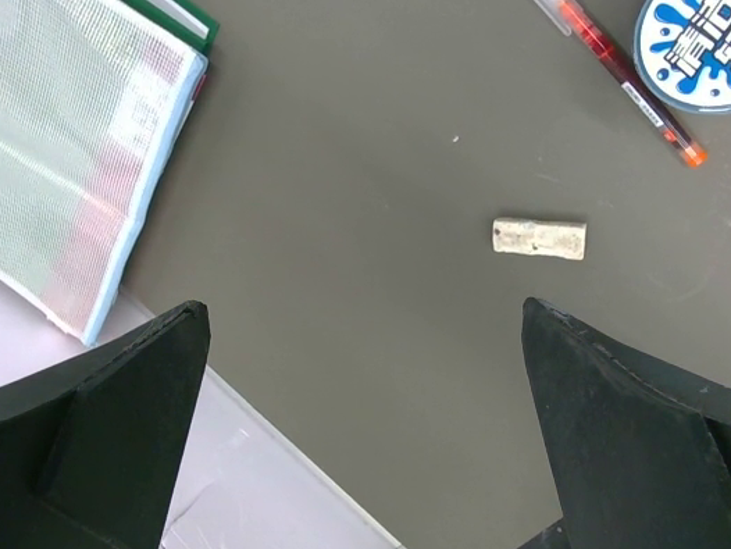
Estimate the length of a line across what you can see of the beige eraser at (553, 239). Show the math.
Physical size ≈ 5.3 cm
Edge pixels: (494, 235), (586, 242)
Apparent size = √((586 - 494)² + (242 - 235)²) = 92 px
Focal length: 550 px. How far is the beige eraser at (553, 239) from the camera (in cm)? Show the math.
Depth = focal length × physical size / apparent size = 550 × 5.3 / 92 = 31.7 cm
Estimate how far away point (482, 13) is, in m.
0.314
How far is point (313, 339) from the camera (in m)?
0.448
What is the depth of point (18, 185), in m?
0.477
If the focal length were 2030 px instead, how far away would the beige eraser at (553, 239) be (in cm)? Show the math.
Depth = focal length × physical size / apparent size = 2030 × 5.3 / 92 = 116.9 cm
